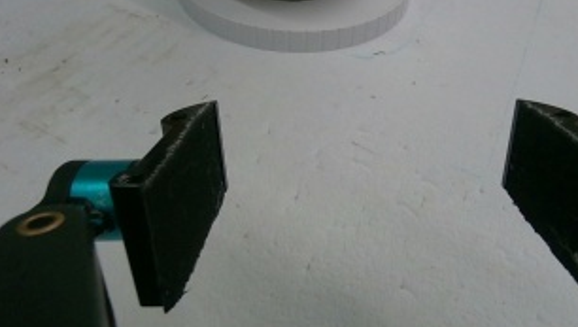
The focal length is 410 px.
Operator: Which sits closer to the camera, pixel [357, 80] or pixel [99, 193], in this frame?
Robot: Pixel [99, 193].
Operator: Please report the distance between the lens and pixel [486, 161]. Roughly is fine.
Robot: 196 mm.
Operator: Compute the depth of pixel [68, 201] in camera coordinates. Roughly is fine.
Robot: 84 mm.
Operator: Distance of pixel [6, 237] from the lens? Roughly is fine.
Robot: 69 mm.
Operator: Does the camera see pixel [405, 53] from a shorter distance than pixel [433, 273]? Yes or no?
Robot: No.
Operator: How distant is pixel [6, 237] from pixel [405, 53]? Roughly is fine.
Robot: 229 mm.
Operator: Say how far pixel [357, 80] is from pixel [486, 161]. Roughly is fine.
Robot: 84 mm.
